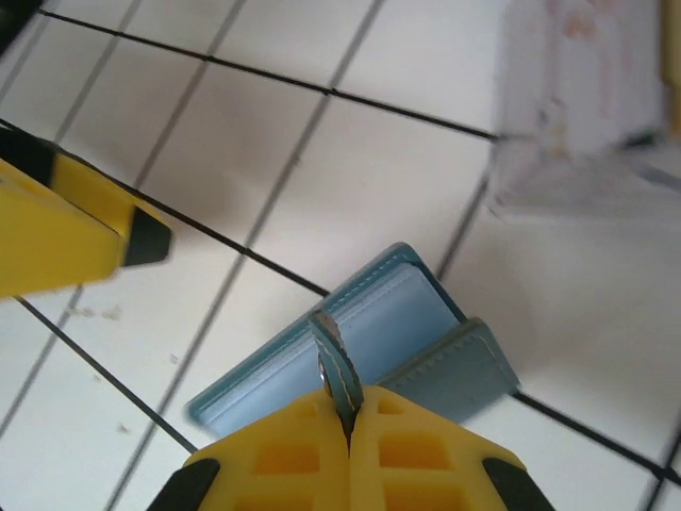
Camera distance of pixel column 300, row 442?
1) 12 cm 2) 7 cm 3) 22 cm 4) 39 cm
2)
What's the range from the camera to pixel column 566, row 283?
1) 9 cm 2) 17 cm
2)
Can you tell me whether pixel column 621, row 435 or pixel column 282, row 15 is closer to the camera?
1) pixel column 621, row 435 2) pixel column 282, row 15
1)
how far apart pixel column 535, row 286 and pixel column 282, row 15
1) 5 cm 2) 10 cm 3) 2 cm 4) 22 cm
4)
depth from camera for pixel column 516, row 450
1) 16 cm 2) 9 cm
1)
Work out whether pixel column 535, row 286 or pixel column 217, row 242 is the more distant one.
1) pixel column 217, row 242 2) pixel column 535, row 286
1)
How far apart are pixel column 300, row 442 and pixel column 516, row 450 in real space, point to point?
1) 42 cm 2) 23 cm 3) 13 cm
3)
